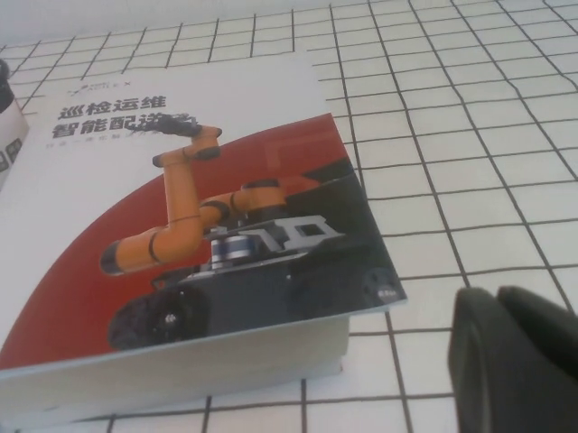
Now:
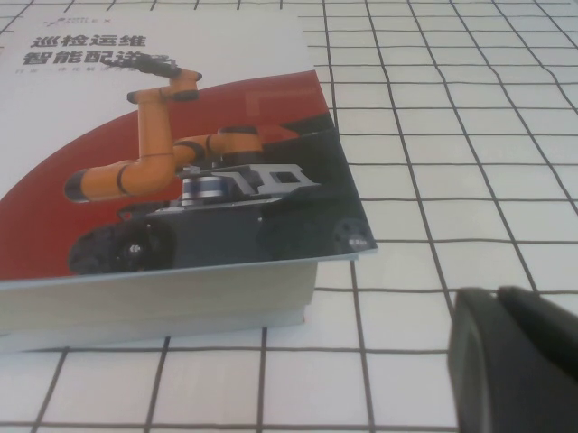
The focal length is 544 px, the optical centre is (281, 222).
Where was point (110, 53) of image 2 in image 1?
[133, 117]
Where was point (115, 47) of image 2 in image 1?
[137, 110]
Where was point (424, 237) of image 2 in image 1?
[457, 270]
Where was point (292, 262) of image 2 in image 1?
[323, 320]
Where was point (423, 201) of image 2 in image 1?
[452, 232]
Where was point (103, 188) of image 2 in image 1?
[136, 258]
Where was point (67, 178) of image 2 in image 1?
[102, 251]
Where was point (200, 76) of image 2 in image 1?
[220, 131]
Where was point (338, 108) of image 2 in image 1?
[358, 142]
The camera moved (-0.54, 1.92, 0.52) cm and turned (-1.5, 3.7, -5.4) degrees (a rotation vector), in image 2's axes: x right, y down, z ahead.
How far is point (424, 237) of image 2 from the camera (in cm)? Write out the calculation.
Same point in image 1: (457, 270)
Lens distortion: small
Corrected for the turn = (457, 270) rotated by (1.5, -3.7, 5.4) degrees = (414, 269)
Disparity in y = 269 − 237 = 32 px
Pixels from centre = 269 − 222 = 47 px
Depth = (focal length × move down − pixels from centre × move ahead) / disparity = (544 × 1.92 − 47 × 0.52) / 32 = (1044.48 − 24.44) / 32 = 1020.04 / 32 = 31.9 cm
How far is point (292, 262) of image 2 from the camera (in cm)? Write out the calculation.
Same point in image 1: (323, 320)
Lens distortion: small
Corrected for the turn = (323, 320) rotated by (1.5, -3.7, 5.4) degrees = (279, 307)
Disparity in y = 307 − 262 = 45 px
Pixels from centre = 307 − 222 = 85 px
Depth = (focal length × move down − pixels from centre × move ahead) / disparity = (544 × 1.92 − 85 × 0.52) / 45 = (1044.48 − 44.2) / 45 = 1000.28 / 45 = 22.2 cm
